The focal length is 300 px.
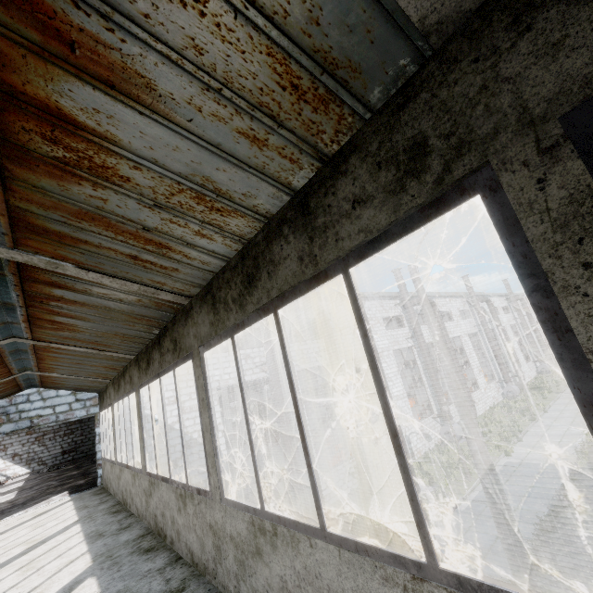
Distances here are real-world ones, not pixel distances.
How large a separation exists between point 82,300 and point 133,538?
3.93m

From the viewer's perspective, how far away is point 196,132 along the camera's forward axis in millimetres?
1602

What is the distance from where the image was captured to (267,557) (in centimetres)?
224

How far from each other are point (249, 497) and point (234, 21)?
17743 mm

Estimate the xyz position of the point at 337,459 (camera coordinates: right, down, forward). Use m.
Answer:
(2.60, 10.24, 18.67)

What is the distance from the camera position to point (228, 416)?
3023 cm

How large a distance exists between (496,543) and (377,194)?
13297 millimetres

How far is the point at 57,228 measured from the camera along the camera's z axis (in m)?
2.33

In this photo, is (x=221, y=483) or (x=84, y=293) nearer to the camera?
(x=221, y=483)

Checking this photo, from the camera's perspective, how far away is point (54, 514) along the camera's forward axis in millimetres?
7402

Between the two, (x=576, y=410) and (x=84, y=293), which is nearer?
(x=84, y=293)

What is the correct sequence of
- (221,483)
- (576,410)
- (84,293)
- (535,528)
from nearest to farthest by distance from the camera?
(221,483) → (84,293) → (535,528) → (576,410)

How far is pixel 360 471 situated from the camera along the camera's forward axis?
48.2 ft

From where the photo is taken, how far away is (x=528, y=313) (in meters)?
42.2

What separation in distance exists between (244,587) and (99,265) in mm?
3130

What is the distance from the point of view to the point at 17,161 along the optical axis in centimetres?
178

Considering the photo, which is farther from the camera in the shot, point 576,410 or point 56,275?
point 576,410

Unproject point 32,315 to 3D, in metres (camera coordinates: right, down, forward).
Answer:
(-3.53, 0.25, 3.97)

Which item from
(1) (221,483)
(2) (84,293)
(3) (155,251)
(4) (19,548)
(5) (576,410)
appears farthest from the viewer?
(5) (576,410)

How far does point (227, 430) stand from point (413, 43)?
32817 millimetres

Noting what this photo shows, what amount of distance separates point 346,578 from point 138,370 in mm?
5044

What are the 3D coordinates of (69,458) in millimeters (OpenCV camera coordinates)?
(-17359, 12389, 22719)

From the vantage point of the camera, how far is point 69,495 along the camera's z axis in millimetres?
9305
